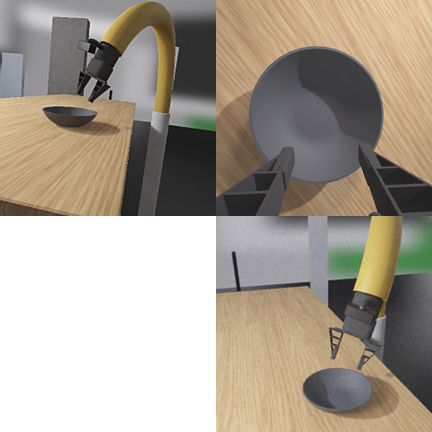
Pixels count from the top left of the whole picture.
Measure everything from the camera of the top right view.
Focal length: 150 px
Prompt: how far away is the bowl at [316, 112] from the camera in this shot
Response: 20.9cm.

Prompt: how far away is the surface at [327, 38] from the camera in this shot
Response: 22.3cm.

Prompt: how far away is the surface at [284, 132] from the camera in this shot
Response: 19.2cm.

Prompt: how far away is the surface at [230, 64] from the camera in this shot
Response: 19.0cm.

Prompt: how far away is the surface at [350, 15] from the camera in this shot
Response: 23.5cm.

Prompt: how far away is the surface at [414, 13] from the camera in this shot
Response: 26.7cm.

